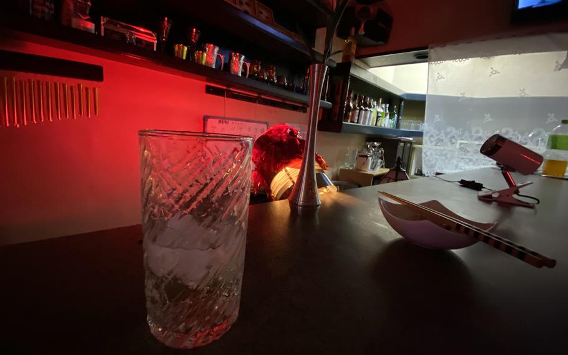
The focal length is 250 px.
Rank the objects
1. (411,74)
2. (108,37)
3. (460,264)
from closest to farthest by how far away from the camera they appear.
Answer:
1. (460,264)
2. (108,37)
3. (411,74)

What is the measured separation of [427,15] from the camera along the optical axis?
2289 millimetres

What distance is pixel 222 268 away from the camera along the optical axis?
220 millimetres

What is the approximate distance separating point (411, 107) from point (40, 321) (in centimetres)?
433

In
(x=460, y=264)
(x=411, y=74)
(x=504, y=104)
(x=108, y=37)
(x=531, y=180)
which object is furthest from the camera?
(x=411, y=74)

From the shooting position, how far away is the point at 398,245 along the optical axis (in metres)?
0.45

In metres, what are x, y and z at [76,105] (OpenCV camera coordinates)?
(-0.86, -0.30, 1.05)

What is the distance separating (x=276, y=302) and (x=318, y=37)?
245cm

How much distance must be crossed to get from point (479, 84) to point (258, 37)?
2.01 m

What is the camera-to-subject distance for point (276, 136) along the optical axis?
105 centimetres

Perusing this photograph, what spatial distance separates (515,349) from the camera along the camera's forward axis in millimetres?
229

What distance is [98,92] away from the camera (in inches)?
44.6

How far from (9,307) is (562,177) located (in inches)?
109

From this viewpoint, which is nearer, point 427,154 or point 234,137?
point 234,137

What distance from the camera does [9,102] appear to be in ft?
2.93

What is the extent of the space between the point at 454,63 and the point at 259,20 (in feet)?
6.10

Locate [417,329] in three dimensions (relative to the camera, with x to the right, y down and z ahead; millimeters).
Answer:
(129, 146, 243)

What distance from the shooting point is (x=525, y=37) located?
1935 millimetres

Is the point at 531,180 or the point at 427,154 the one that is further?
the point at 427,154

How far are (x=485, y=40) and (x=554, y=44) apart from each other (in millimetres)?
426

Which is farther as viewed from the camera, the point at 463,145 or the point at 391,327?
the point at 463,145

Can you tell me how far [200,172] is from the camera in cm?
22

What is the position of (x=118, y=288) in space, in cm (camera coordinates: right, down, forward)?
(-17, 12, 27)
